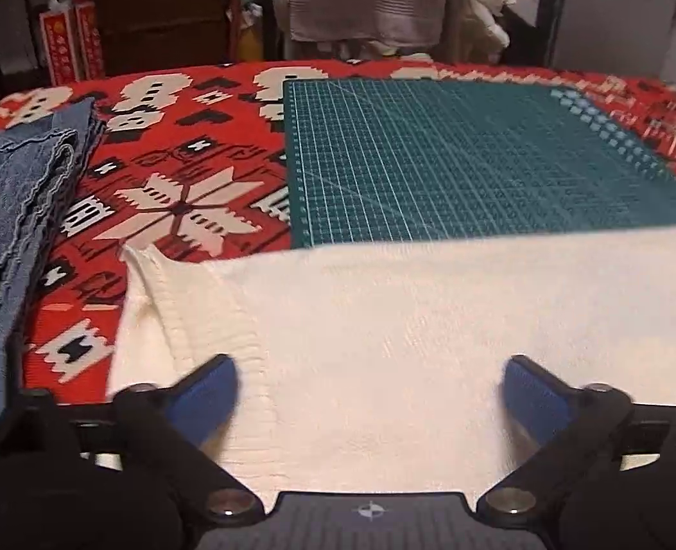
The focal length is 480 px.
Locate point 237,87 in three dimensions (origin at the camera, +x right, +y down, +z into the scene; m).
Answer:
(-0.092, -0.166, 0.399)

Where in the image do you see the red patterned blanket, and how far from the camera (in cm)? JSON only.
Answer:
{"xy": [180, 162], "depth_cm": 30.2}

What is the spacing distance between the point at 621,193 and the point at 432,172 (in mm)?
135

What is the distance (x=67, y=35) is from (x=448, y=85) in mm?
1720

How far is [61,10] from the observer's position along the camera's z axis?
4.544 ft

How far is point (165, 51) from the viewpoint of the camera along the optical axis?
4.858 ft

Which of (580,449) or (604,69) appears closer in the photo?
(580,449)

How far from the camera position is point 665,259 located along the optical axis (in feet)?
0.690

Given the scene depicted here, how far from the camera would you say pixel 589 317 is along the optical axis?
18.4cm

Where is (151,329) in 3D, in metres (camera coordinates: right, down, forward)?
(-0.076, 0.023, 0.185)

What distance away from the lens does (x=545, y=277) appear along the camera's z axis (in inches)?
7.94

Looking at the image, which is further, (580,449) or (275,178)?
(275,178)

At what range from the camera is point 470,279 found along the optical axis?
201 mm

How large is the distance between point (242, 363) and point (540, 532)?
0.426 ft

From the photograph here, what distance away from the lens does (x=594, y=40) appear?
1339 mm

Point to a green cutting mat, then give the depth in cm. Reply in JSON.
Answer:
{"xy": [469, 162], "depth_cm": 30.5}

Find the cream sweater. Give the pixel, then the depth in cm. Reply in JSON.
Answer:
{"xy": [405, 329], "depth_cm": 18.1}

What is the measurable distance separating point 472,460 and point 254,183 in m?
0.205

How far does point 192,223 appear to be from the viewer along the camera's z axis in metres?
0.254

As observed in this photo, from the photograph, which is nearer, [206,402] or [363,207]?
[206,402]
